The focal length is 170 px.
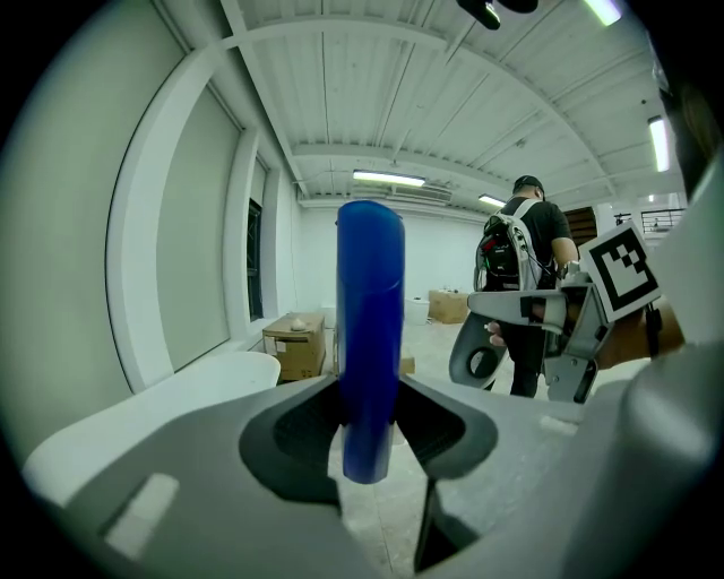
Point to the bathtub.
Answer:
(191, 389)

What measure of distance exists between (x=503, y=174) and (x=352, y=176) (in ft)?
9.03

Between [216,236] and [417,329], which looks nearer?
[216,236]

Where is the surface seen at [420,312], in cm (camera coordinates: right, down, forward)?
(110.5, 43.9, 326.1)

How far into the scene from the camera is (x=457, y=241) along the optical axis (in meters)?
3.90

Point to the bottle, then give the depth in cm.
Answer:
(370, 338), 8.0 cm

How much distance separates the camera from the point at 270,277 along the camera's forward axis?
206.9cm

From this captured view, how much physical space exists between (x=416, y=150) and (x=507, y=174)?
1.74 metres

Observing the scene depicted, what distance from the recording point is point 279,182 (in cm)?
203.5

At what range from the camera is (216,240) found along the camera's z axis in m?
1.14

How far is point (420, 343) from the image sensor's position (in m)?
2.36

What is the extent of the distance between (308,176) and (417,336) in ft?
11.04

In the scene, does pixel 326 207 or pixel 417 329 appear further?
pixel 326 207

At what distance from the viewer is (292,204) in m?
2.69

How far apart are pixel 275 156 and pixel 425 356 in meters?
3.17

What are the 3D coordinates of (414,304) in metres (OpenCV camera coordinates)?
(1.000, 0.285, 3.304)

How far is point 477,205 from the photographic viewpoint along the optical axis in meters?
3.48

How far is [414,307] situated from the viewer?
3.30m

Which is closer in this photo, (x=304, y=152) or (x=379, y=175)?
(x=304, y=152)
